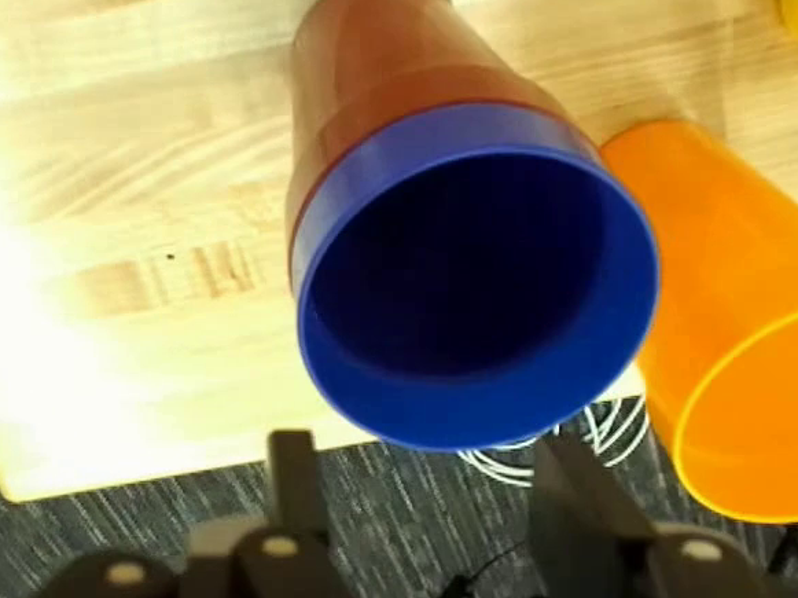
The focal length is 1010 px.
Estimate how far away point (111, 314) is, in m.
0.455
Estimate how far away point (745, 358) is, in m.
0.363
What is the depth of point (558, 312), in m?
0.284
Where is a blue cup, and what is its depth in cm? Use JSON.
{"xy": [473, 237], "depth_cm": 32.8}
